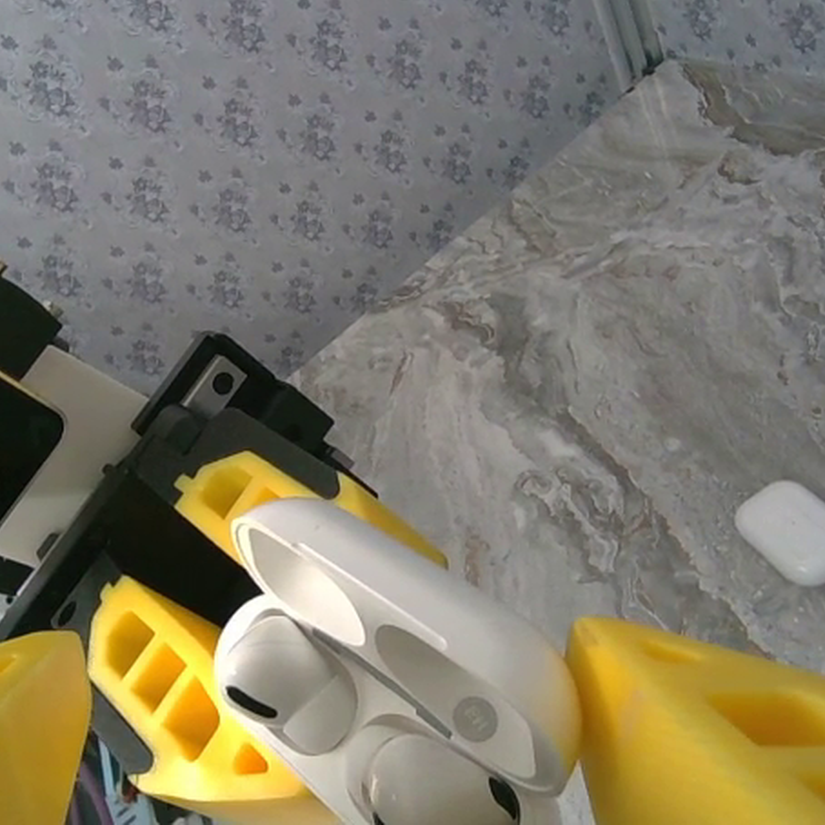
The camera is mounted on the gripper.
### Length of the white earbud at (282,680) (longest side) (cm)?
Roughly 2.1cm at its longest.

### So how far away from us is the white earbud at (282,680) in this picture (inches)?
The depth is 4.2in.

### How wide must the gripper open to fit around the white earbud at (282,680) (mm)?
Around 14mm, I'd say.

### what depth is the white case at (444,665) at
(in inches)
Somewhere near 3.7in.

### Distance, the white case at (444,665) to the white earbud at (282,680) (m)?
It's about 0.026m.

